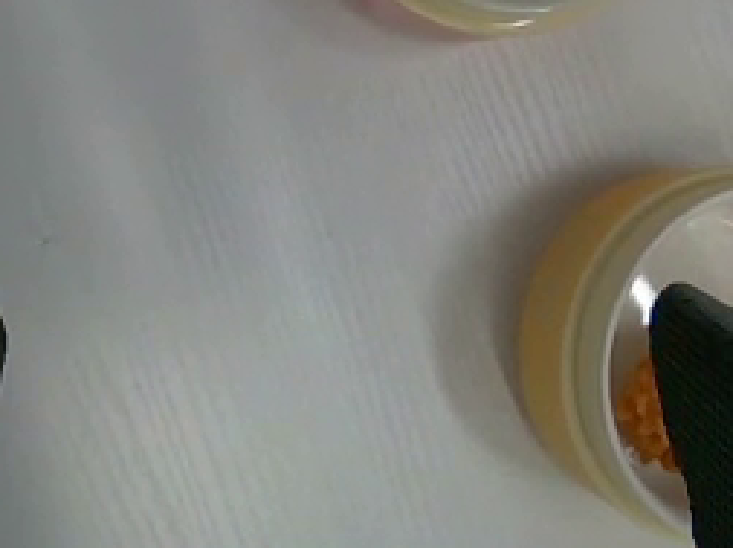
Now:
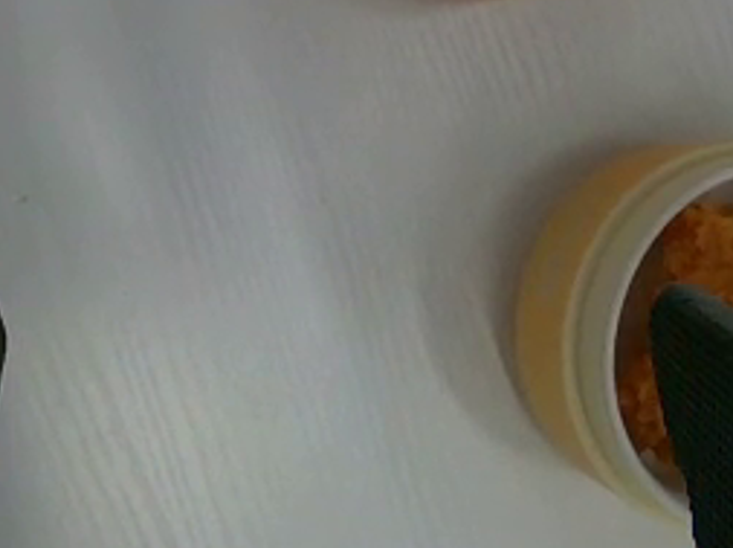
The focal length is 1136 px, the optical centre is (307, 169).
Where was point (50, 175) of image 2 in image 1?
[70, 219]
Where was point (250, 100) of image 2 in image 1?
[257, 141]
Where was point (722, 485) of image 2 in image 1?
on the gripper
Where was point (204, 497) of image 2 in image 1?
[223, 521]
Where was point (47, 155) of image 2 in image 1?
[67, 200]
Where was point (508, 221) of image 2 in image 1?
[508, 250]
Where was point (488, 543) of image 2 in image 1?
out of view
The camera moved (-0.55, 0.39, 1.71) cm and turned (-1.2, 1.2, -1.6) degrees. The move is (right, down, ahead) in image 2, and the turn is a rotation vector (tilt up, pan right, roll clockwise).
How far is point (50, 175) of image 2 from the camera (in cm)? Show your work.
Match in image 1: (70, 219)
Lens distortion: small
Corrected for the turn = (70, 219) rotated by (1.2, -1.2, 1.6) degrees = (44, 188)
Shift in y = 188 - 175 = 13 px
Pixels from centre = 188 - 169 = 19 px
Depth = (focal length * move down - pixels from centre * move ahead) / shift = (1136 * 0.39 - 19 * 1.71) / 13 = (443.04 - 32.49) / 13 = 410.55 / 13 = 31.6 cm
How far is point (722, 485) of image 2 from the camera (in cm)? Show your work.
Match in image 1: it moves with the camera, so can't triangulate
Depth ≈ 12.3 cm
